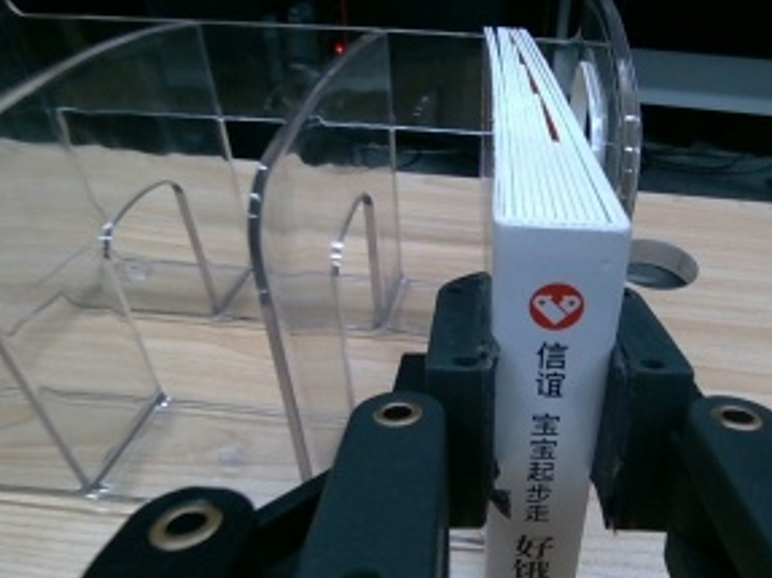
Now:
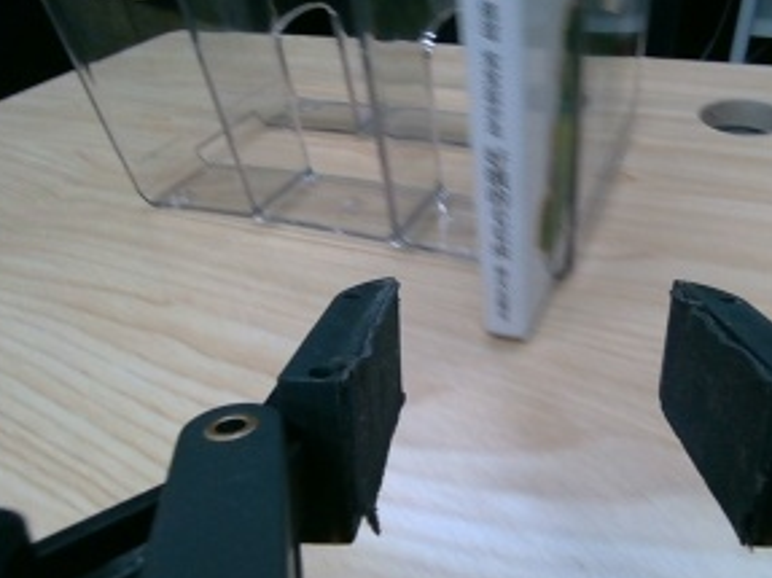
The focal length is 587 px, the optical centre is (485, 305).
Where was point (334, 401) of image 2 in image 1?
on the gripper
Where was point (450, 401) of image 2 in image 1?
out of view
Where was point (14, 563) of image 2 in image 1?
on the gripper
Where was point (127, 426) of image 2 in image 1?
out of view
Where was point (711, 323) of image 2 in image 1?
on the gripper
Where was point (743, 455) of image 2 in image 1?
on the gripper
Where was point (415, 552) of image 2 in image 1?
out of view
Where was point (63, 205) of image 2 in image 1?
out of view
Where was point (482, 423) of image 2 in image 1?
out of view
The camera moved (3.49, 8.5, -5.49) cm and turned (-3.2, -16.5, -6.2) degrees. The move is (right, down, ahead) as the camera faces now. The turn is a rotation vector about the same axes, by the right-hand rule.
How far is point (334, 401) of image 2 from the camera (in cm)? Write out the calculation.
Match in image 1: it moves with the camera, so can't triangulate
Estimated depth ≈ 7.3 cm
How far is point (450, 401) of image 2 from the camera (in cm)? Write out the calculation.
Match in image 1: out of view, so can't triangulate
Estimated depth ≈ 20.0 cm
